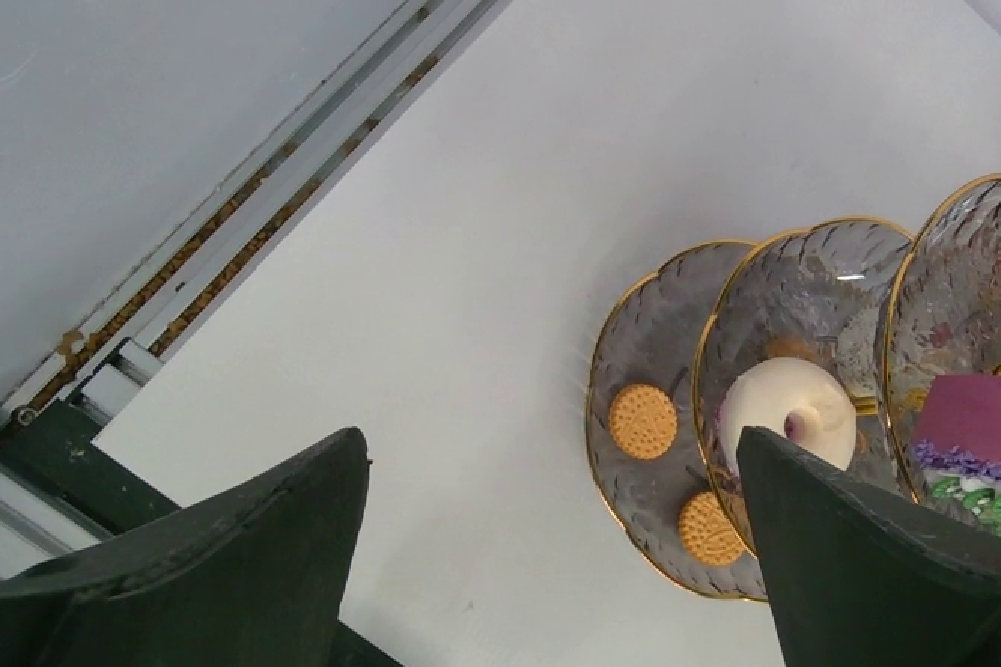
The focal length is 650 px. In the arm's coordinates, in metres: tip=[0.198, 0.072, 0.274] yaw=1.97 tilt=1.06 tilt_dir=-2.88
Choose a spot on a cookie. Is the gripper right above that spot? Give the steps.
Cookie: pixel (643, 410)
Going straight down, the gripper lands at: (458, 460)
Error right in the picture ~ 0.119 m
Error up in the picture ~ 0.032 m
Picture right, in the arm's axes = (cos(yaw), sin(yaw)) = (cos(1.97), sin(1.97)) = (-0.389, 0.921)
Picture up, in the arm's axes = (-sin(yaw), cos(yaw)) = (-0.921, -0.389)
Move = error right * picture right + error up * picture up = 0.119 * (-0.389, 0.921) + 0.032 * (-0.921, -0.389) = (-0.076, 0.097) m
New position = tip + move = (0.198, 0.072) + (-0.076, 0.097) = (0.122, 0.169) m
Length of the move = sqrt((-0.076)**2 + 0.097**2) = 0.123 m
Lined up (within 0.02 m)? 0.123 >= 0.02, so no
